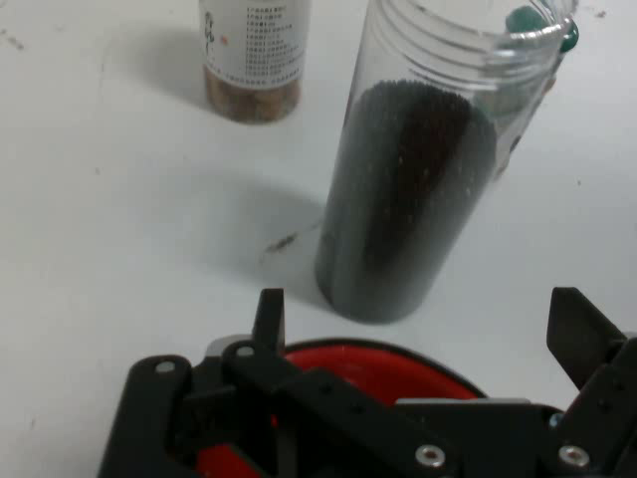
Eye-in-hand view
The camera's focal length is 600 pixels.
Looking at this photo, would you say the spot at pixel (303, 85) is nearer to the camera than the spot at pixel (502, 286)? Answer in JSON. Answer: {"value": false}
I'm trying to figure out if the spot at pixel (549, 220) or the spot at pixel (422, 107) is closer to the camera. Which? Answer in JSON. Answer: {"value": "spot at pixel (422, 107)"}
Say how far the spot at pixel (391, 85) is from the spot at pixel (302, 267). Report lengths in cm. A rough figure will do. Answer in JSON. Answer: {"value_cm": 15}
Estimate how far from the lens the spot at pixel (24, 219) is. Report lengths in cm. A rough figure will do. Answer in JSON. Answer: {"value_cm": 33}
